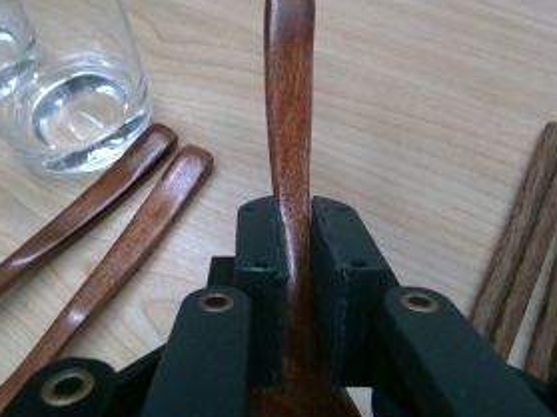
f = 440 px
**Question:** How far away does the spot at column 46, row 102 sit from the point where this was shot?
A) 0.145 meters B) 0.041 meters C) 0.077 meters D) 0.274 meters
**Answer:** A

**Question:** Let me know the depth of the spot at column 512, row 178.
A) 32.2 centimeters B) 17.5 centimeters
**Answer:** B

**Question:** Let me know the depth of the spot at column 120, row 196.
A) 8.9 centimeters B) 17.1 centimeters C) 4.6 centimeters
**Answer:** B

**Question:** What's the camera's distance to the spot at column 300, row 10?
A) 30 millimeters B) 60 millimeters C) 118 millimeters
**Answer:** C

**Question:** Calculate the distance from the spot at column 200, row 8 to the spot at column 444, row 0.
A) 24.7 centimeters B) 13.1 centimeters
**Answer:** B

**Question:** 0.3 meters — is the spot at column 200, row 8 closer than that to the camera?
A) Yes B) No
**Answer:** A

